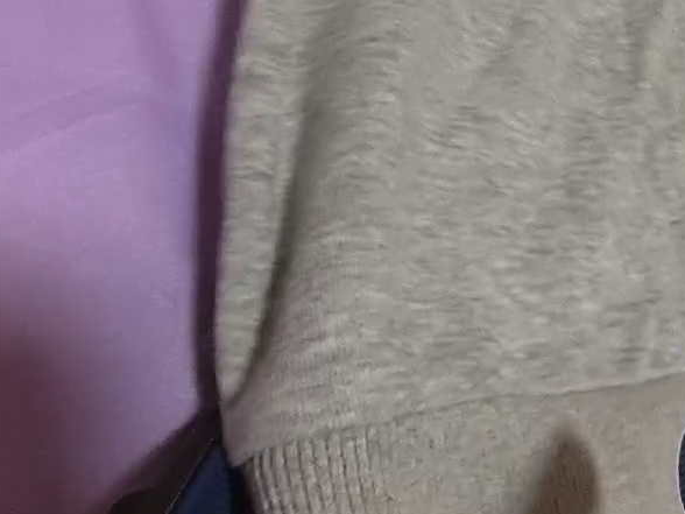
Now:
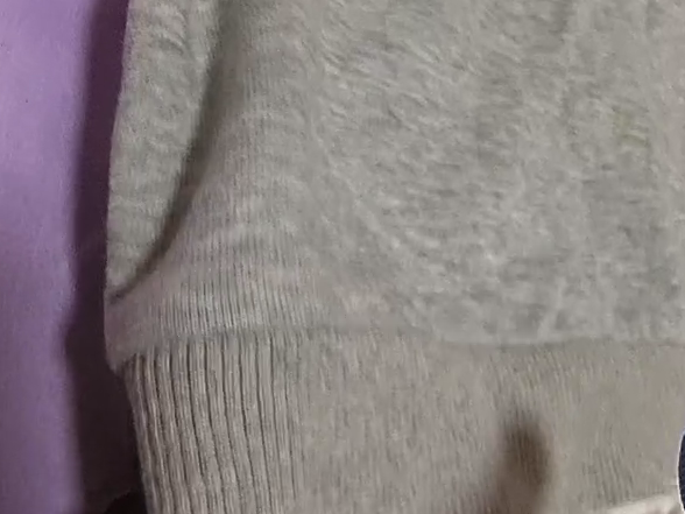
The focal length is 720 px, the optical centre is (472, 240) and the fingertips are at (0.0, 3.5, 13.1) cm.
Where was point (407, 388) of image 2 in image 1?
[498, 449]
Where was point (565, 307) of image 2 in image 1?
[659, 346]
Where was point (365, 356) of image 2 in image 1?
[451, 430]
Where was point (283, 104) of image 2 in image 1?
[359, 225]
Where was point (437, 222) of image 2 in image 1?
[537, 279]
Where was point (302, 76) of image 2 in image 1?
[379, 189]
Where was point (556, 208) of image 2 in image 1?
[646, 251]
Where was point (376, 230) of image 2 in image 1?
[485, 293]
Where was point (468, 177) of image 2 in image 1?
[562, 234]
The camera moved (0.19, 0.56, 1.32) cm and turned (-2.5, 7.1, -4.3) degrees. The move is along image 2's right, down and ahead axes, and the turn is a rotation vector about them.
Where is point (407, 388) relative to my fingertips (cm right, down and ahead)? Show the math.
In image 1: (498, 449)
Lens distortion: too large to triangulate
Depth by eye ≈ 11.9 cm
Right of the camera = (x − centre x) × depth / focal length = (407 − 472) × 11.9 / 720 = -1.1 cm
Down from the camera = (y − centre y) × depth / focal length = (388 − 240) × 11.9 / 720 = 2.4 cm
Offset = (right, down, depth) − fingertips = (-1.1, 2.4, 11.9) − (0.0, 3.5, 13.1) = (-1.1, -1.1, -1.2) cm
Between the fingers? maybe
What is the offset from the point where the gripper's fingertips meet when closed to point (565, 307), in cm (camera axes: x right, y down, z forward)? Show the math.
In image 1: (659, 346)
Lens distortion: too large to triangulate
Depth by eye ≈ 16.8 cm
Right of the camera = (x − centre x) × depth / focal length = (565 − 472) × 16.8 / 720 = 2.2 cm
Down from the camera = (y − centre y) × depth / focal length = (307 − 240) × 16.8 / 720 = 1.6 cm
Offset = (right, down, depth) − fingertips = (2.2, 1.6, 16.8) − (0.0, 3.5, 13.1) = (2.2, -1.9, 3.7) cm
Between the fingers? no
